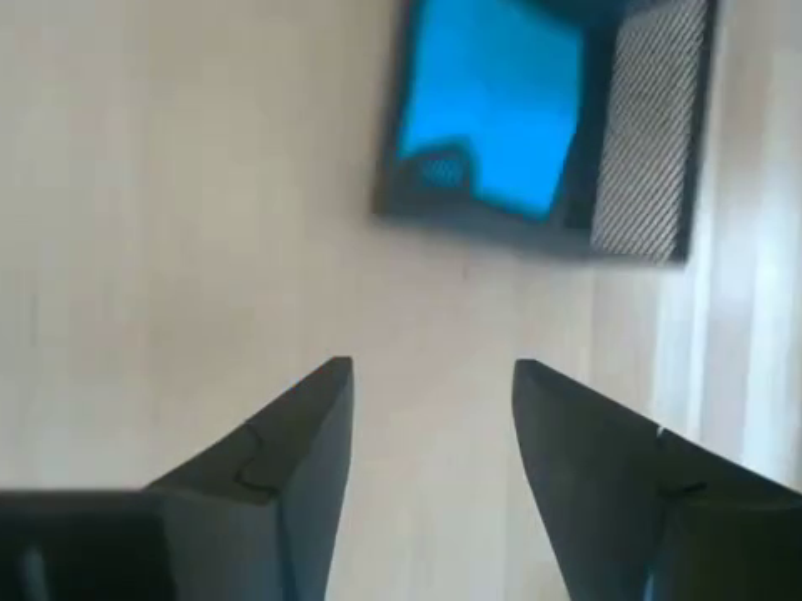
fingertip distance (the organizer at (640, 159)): 152 millimetres
